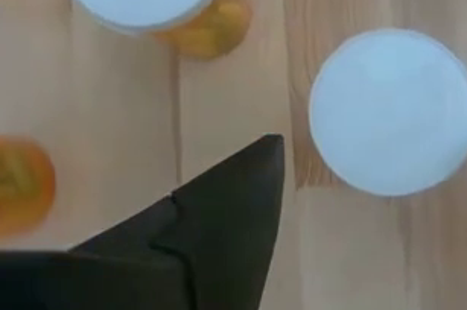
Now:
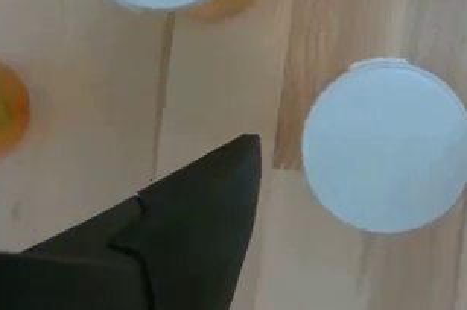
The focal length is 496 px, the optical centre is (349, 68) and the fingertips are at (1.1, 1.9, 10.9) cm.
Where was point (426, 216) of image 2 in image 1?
[443, 172]
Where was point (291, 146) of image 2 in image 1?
[310, 163]
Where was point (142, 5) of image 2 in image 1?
[139, 27]
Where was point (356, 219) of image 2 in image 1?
[374, 187]
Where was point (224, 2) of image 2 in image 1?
[217, 33]
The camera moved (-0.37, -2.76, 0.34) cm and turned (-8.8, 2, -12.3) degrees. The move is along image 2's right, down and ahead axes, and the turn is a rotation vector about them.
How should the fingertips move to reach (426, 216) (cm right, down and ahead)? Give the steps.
Match in image 1: (443, 172)
Lens distortion: small
Corrected for the turn = (443, 172) rotated by (8.8, -2, 12.3) degrees = (408, 110)
Parallax in y = 110 - 216 = -106 px
Pixels from centre = 110 - 68 = 42 px
Depth = (focal length × move down - pixels from centre × move ahead) / parallax = (496 × (-2.76) - 42 × 0.34) / (-106) = (-1368.96 - 14.28) / (-106) = -1383.24 / (-106) = 13.0 cm
Right of the camera = (x - centre x) × depth / focal length = (426 - 349) × 13.0 / 496 = 2.0 cm
Down from the camera = (y - centre y) × depth / focal length = (216 - 68) × 13.0 / 496 = 3.9 cm
From the fingertips = (right, down, depth) - fingertips = (2.0, 3.9, 13.0) - (1.1, 1.9, 10.9) = (0.9, 2.0, 2.1) cm
Between the fingers? no
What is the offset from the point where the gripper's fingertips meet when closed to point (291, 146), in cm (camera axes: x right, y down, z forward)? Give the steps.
Match in image 1: (310, 163)
Lens distortion: small
Corrected for the turn = (310, 163) rotated by (8.8, -2, 12.3) degrees = (282, 74)
Parallax in y = 74 - 146 = -72 px
Pixels from centre = 74 - 68 = 6 px
Depth = (focal length × move down - pixels from centre × move ahead) / parallax = (496 × (-2.76) - 6 × 0.34) / (-72) = (-1368.96 - 2.04) / (-72) = -1371 / (-72) = 19.0 cm
Right of the camera = (x - centre x) × depth / focal length = (291 - 349) × 19.0 / 496 = -2.2 cm
Down from the camera = (y - centre y) × depth / focal length = (146 - 68) × 19.0 / 496 = 3.0 cm
From the fingertips = (right, down, depth) - fingertips = (-2.2, 3.0, 19.0) - (1.1, 1.9, 10.9) = (-3.3, 1.1, 8.1) cm
Between the fingers? no
